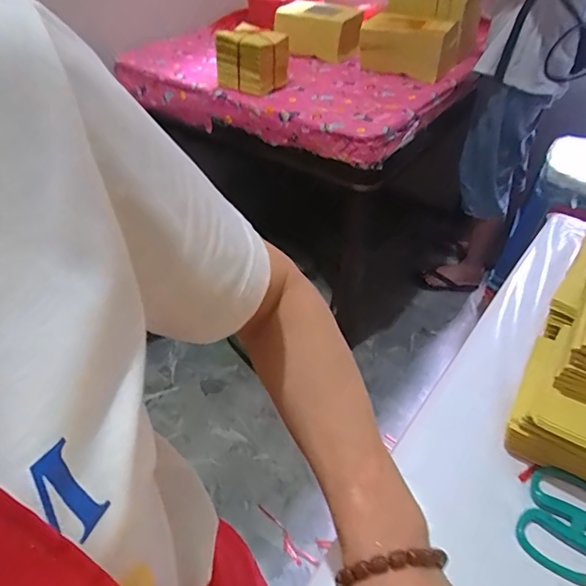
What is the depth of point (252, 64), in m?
1.194
